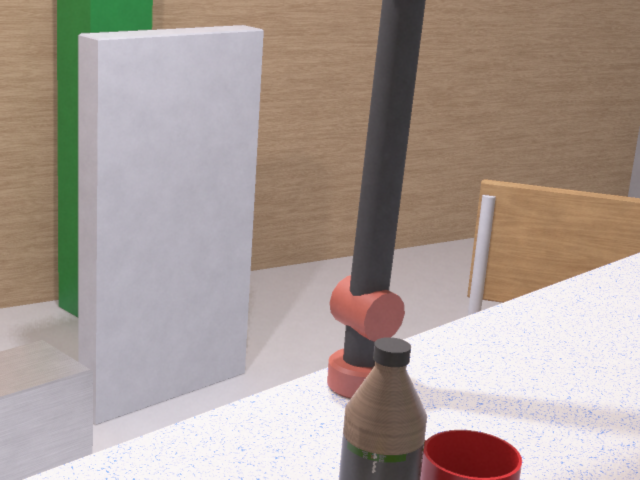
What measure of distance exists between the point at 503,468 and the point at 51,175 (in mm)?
2795

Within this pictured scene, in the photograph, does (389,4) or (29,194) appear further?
(29,194)

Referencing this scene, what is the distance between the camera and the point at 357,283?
119.7 cm

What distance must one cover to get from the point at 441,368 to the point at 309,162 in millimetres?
2827

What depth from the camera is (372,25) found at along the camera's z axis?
4069mm

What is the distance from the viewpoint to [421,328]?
12.122ft

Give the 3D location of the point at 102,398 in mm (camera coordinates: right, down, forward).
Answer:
(-581, 423, 2885)

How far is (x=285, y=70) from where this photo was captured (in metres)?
3.920

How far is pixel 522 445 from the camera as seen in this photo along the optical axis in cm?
114.9

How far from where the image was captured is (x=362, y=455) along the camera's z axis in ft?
2.868

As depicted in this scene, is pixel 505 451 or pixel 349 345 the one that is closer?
pixel 505 451

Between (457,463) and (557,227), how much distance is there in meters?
1.336

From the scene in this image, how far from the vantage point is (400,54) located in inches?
43.95

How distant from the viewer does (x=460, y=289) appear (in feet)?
13.394

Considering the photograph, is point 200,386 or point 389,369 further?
point 200,386

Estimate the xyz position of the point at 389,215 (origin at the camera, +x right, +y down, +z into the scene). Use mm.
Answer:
(75, -27, 1171)

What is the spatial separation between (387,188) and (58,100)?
96.71 inches

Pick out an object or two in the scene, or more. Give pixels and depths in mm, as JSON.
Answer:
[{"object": "bottle", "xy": [384, 420], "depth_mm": 863}]
